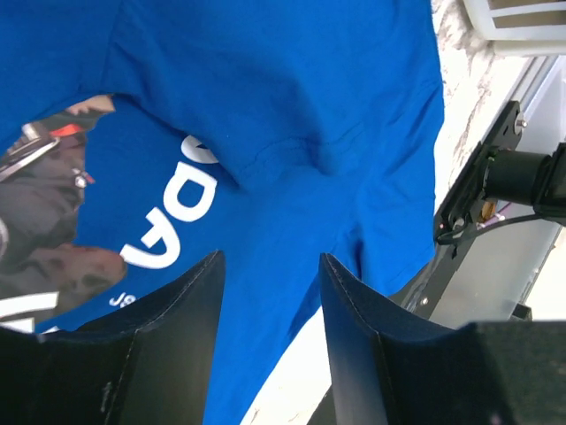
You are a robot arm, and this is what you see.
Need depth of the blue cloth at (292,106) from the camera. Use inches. Its depth is about 7.3 in.
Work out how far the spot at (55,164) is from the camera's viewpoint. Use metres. 0.142 m, roughly.
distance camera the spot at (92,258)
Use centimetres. 16.1 cm, roughly.
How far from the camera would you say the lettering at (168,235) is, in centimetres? Roughly 18.3 cm from the viewpoint.
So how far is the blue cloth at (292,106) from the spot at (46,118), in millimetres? The distance is about 112 mm.
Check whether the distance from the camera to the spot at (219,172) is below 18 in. Yes
